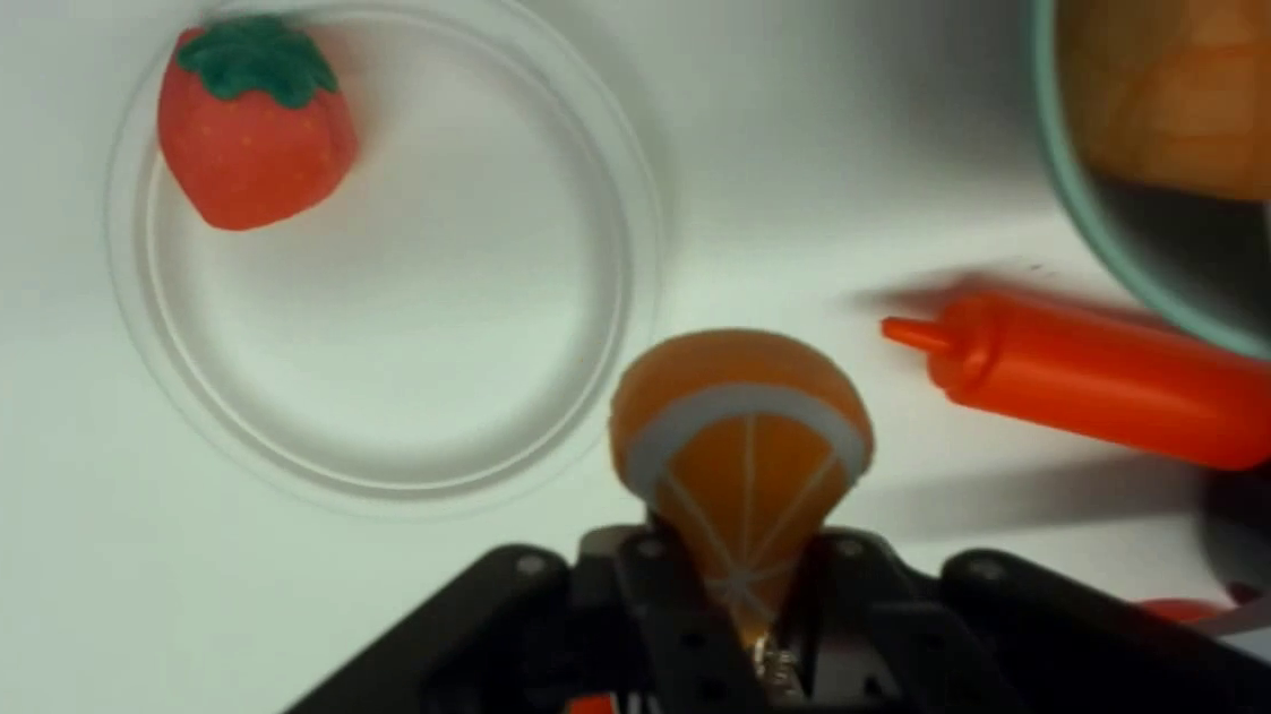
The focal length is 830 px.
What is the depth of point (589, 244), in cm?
26.1
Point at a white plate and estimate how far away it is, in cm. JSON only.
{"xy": [389, 351], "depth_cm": 28.4}
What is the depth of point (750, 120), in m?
0.243
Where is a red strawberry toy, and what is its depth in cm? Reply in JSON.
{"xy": [257, 147], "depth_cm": 21.8}
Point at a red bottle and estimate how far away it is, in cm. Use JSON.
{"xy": [1101, 375], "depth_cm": 23.8}
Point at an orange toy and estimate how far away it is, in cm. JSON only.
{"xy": [741, 454], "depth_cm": 13.6}
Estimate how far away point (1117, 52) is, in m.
0.192
